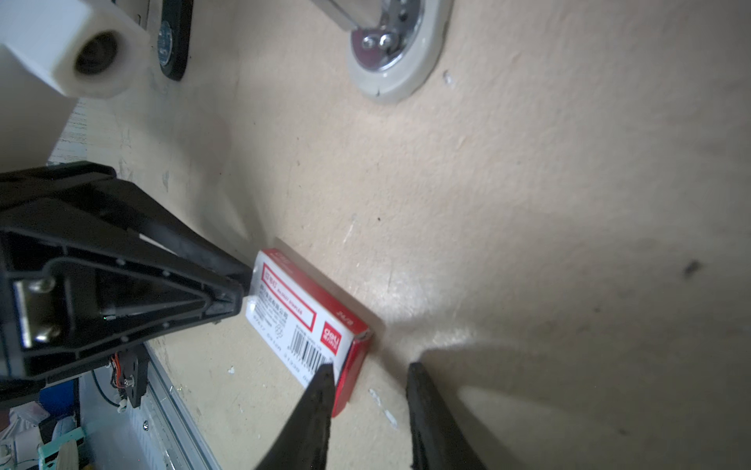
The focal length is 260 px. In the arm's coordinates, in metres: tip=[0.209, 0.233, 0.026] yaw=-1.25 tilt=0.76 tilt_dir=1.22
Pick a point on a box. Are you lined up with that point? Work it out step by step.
Box: pixel (311, 330)
Spot straight below the gripper: (388, 366)
Offset right in the image ≈ -0.033 m
Offset up in the image ≈ 0.010 m
Image right, in the arm's axes = (cos(yaw), sin(yaw)) = (cos(-1.25), sin(-1.25)) = (0.315, -0.949)
Image up, in the arm's axes = (-sin(yaw), cos(yaw)) = (0.949, 0.315)
Move = offset right × image right + offset up × image up = -0.033 × (0.315, -0.949) + 0.010 × (0.949, 0.315) = (-0.001, 0.034) m
Target = tip + move = (0.209, 0.233) + (-0.001, 0.034) = (0.208, 0.267) m
Length of the move = √((-0.001)² + 0.034²) = 0.034 m
Lined up (within 0.02 m)? 0.034 ≥ 0.02, so no
